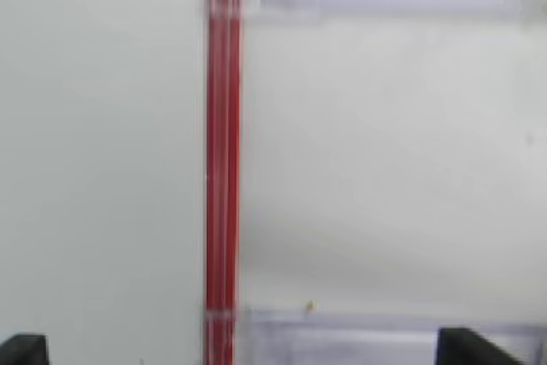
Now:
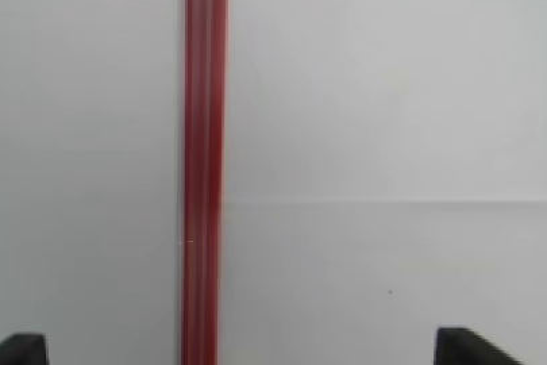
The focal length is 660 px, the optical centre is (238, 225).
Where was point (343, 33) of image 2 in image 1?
out of view
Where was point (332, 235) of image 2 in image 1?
out of view
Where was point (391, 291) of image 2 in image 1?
out of view
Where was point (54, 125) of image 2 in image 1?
out of view
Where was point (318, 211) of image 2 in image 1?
out of view
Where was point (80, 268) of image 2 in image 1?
out of view
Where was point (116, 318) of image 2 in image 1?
out of view
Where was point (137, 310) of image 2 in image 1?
out of view
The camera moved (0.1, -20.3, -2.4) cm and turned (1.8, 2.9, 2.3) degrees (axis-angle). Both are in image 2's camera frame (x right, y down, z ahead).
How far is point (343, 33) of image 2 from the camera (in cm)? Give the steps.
In image 1: out of view, so can't triangulate
Depth by eye: about 17.5 cm
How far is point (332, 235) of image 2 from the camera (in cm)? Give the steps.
In image 1: out of view, so can't triangulate
Depth by eye: about 19.1 cm
